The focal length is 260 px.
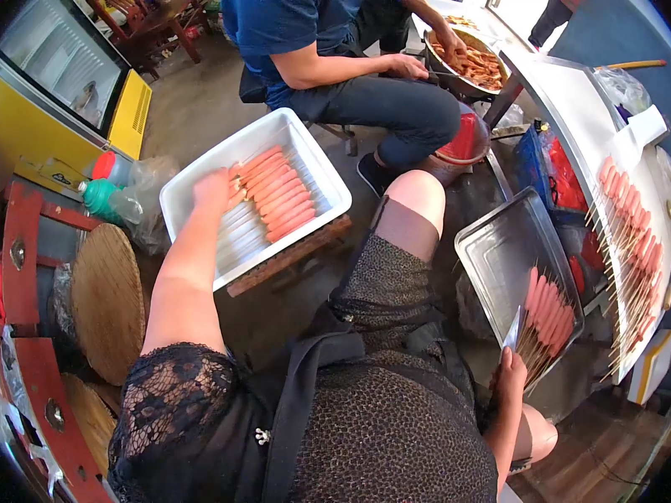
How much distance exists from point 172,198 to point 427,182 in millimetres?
507

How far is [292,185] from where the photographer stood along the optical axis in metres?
0.560

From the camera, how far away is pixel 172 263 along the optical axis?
316mm

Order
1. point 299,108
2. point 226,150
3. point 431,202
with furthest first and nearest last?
point 299,108 > point 226,150 > point 431,202

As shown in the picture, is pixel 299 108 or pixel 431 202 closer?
pixel 431 202

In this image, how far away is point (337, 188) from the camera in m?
0.464

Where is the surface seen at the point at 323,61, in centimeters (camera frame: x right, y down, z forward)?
(-2.4, -38.4, 41.8)

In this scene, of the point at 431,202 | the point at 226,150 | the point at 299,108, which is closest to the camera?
the point at 431,202

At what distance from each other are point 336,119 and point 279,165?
19.0cm

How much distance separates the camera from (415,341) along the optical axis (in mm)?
367

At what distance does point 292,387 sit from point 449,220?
0.844m

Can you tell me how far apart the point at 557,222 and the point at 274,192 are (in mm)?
1150

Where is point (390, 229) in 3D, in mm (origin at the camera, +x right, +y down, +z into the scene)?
(88, -36, 407)

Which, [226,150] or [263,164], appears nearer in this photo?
[226,150]

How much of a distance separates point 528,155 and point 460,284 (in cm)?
59.8

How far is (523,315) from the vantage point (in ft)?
1.745

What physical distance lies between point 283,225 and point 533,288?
0.648 meters

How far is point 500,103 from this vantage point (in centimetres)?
54.4

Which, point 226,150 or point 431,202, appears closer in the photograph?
point 431,202

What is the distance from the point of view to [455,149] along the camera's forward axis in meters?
0.654

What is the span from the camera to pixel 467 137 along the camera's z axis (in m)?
0.635

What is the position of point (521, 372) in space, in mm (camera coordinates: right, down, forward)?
(365, 243, 369)

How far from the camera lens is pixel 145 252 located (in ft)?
2.578
